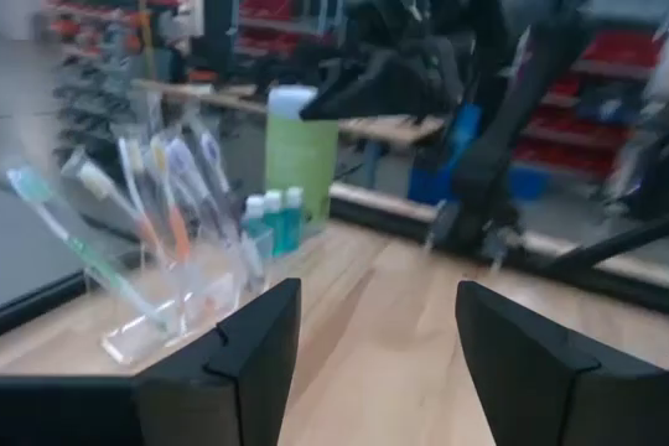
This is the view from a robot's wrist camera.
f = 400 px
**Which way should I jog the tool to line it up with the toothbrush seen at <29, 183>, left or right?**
left

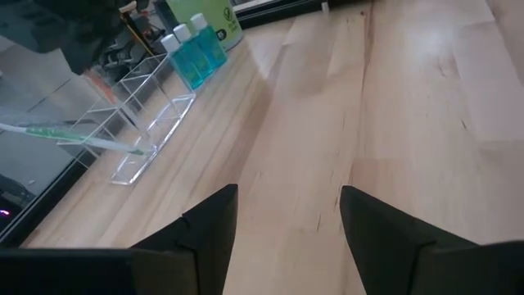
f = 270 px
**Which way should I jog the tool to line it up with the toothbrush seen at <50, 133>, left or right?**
left

